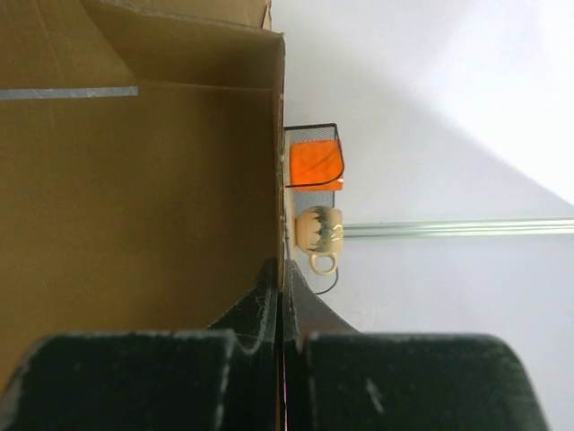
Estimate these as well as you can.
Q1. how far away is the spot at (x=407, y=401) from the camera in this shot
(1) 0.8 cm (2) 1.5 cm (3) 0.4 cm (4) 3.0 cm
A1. (4)

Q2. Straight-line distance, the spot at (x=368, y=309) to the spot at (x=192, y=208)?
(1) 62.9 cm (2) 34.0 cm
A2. (1)

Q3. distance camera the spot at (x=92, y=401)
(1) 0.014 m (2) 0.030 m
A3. (2)

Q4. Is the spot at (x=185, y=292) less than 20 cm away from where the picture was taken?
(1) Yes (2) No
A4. (1)

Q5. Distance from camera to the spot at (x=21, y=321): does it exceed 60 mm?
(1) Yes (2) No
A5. (1)

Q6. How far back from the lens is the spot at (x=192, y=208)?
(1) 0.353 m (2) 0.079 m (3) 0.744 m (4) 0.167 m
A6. (4)

